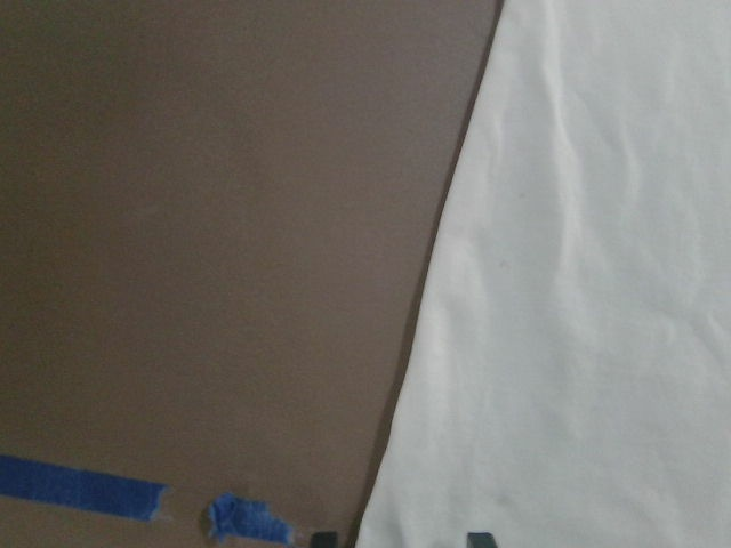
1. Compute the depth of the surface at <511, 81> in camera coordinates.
Roughly 7.3 in.
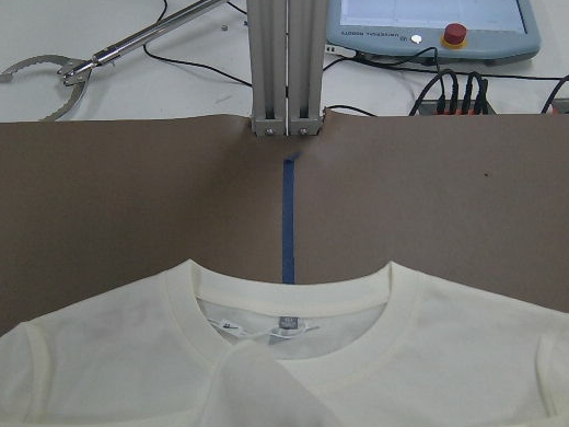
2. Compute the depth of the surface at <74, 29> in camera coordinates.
Roughly 30.3 in.
